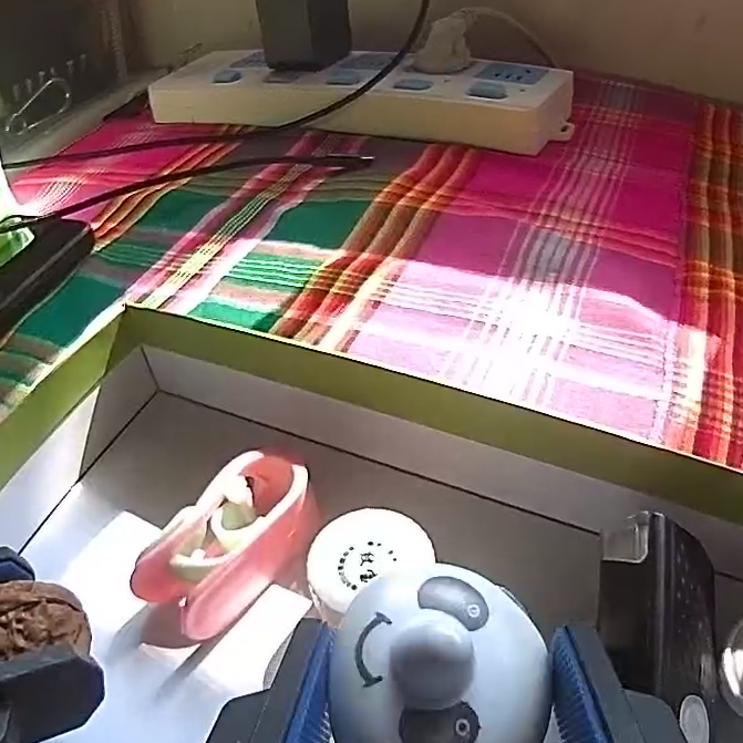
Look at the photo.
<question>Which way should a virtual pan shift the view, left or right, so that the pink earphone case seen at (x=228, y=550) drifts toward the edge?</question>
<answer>right</answer>
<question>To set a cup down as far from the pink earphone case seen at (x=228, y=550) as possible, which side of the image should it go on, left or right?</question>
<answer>right</answer>
